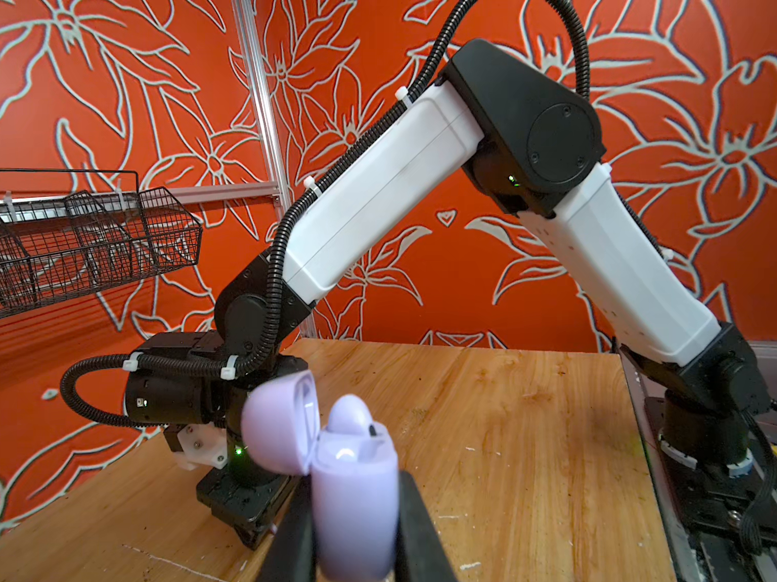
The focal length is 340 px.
A gripper closing on the lid needs an opening of about 2 cm.
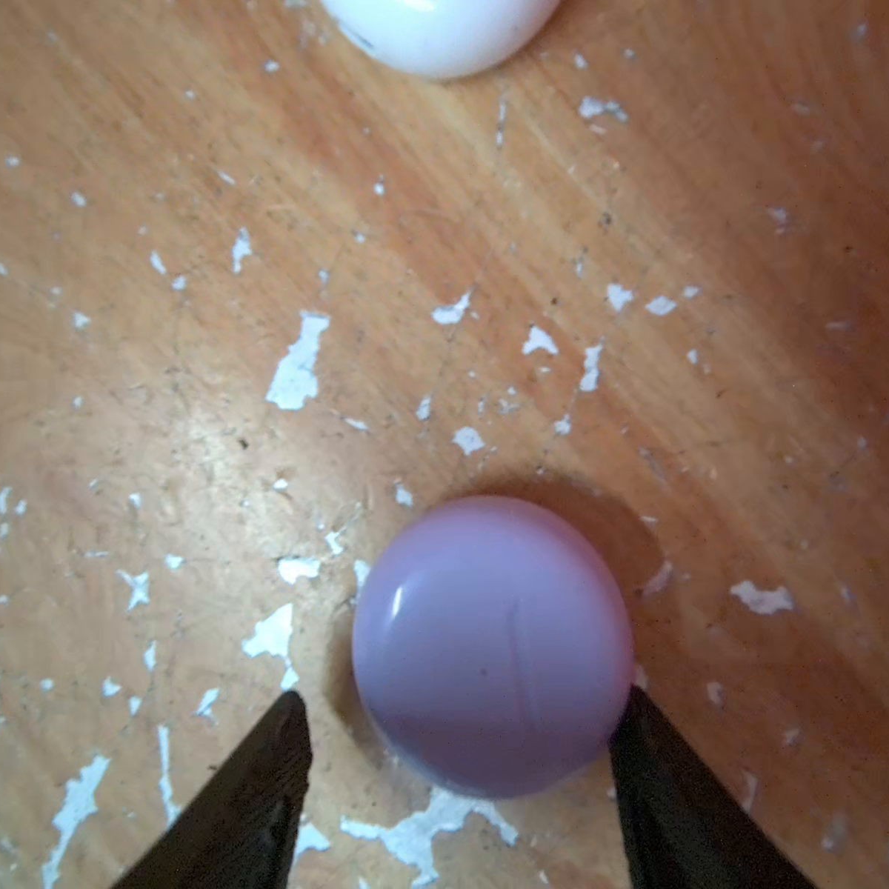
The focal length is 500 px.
A gripper closing on the round lavender case needs an opening of about 5 cm.
